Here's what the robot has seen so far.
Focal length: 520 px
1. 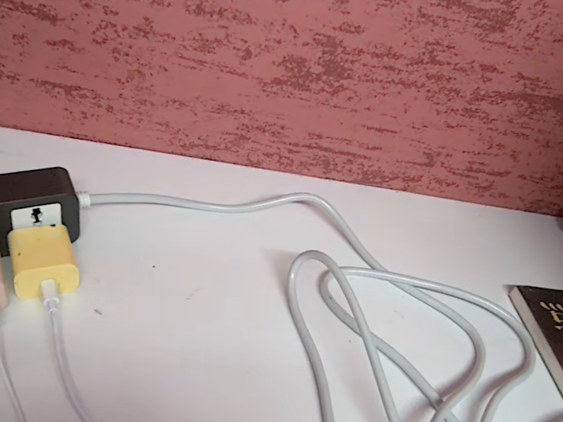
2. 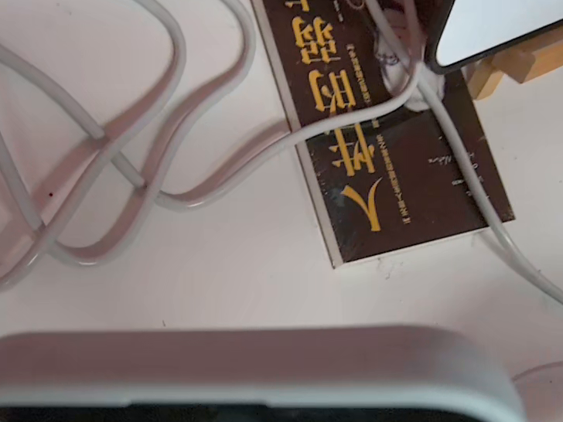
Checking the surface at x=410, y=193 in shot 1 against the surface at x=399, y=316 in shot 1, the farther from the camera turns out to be the surface at x=410, y=193 in shot 1.
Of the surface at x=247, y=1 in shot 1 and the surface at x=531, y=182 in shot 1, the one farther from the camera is the surface at x=531, y=182 in shot 1.
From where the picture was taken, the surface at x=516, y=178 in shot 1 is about 58.4 cm away.
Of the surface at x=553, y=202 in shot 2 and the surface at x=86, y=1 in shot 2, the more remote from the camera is the surface at x=553, y=202 in shot 2.
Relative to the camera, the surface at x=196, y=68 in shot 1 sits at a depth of 47.7 cm.
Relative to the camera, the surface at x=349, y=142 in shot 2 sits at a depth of 33.6 cm.
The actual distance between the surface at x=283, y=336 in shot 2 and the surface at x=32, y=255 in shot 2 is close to 21.6 cm.
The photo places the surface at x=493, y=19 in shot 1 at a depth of 47.7 cm.
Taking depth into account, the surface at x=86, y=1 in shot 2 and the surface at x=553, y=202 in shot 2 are 35.6 cm apart.
